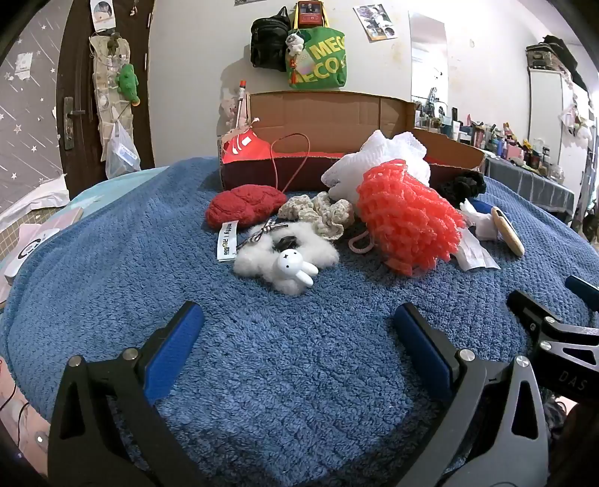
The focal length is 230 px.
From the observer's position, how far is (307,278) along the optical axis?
11.9cm

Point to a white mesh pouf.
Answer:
(373, 162)

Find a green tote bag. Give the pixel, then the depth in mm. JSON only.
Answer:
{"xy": [318, 60], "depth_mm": 940}

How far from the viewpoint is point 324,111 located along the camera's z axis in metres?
0.435

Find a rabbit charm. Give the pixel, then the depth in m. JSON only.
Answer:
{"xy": [288, 262], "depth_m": 0.117}

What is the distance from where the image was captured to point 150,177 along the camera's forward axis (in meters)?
0.405

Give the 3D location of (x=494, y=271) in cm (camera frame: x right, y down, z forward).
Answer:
(15.1, 2.5, 12.7)

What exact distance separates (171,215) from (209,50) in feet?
4.818

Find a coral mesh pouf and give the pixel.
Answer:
(406,221)

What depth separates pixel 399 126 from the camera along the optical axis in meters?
0.447

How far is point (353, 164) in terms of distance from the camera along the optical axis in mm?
171

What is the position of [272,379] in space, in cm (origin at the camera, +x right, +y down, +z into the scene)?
(-0.9, 5.4, 7.7)

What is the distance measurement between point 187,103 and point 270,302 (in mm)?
1568

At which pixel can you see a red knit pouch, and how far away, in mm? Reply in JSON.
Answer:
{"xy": [245, 204], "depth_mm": 177}

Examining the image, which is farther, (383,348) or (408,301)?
(408,301)

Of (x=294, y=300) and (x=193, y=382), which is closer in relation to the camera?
(x=193, y=382)

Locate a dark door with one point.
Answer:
[86, 94]

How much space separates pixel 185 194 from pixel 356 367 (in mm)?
266

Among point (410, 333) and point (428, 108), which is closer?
point (410, 333)

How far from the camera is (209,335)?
0.095 metres

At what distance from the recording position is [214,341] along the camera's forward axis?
0.091 meters

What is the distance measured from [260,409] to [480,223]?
0.222 meters

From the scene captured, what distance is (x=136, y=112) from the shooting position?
1039 millimetres
